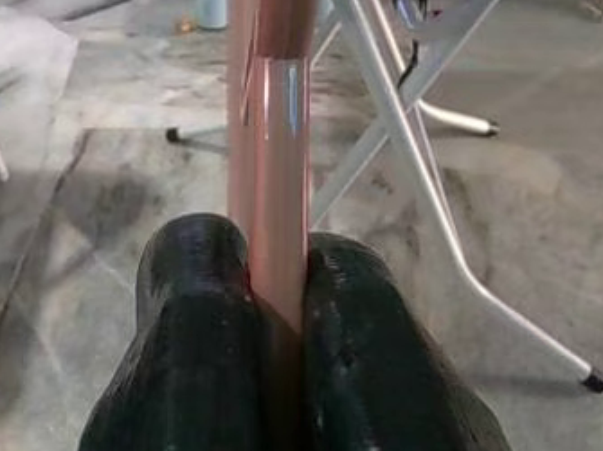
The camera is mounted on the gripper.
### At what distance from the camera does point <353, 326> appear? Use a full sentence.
Looking through the camera, point <353, 326> is about 7 cm away.

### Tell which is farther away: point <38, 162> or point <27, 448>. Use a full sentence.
Given point <38, 162> and point <27, 448>, the farther one from the lens is point <38, 162>.

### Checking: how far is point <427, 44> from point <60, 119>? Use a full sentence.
The 3D distance between point <427, 44> and point <60, 119> comes to 80 cm.

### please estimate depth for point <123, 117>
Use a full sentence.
From where the picture was taken, point <123, 117> is about 135 cm away.

